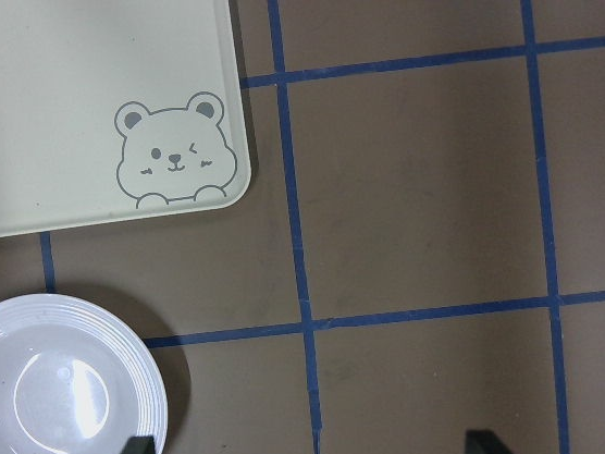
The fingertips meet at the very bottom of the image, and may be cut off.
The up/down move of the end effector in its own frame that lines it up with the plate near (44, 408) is 12.4 centimeters down.
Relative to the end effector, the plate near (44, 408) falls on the left.
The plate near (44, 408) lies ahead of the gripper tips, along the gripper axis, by 32.5 centimeters.
